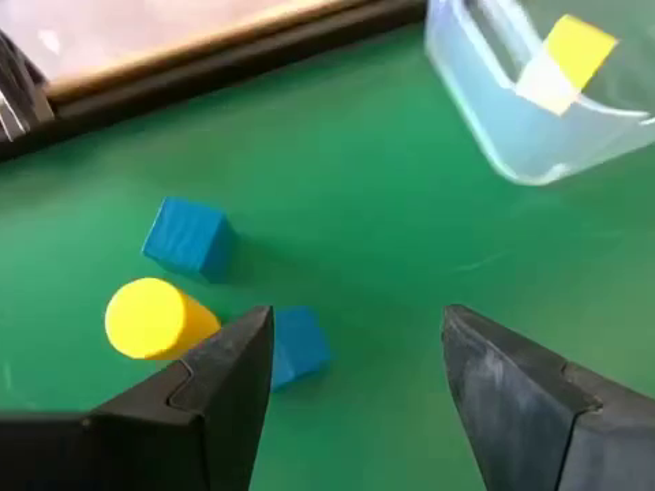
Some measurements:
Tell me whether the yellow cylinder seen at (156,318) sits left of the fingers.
yep

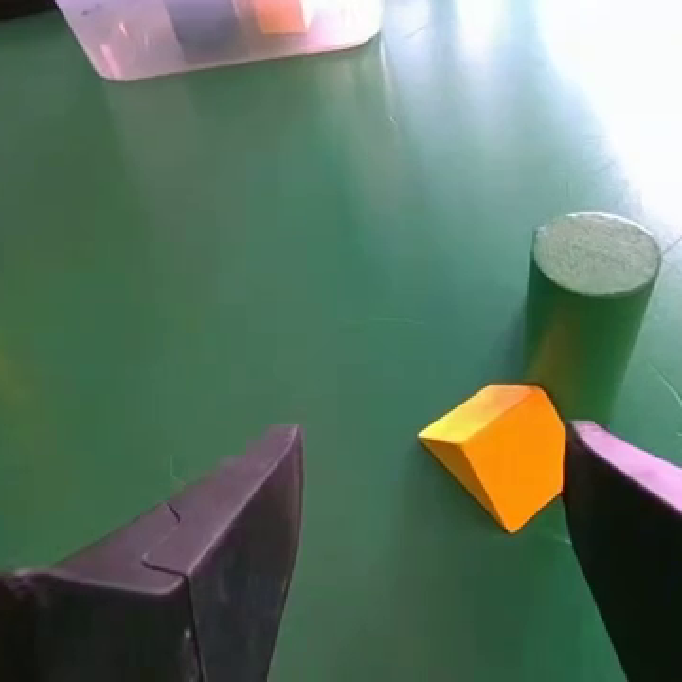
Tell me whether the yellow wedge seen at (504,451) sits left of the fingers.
nope

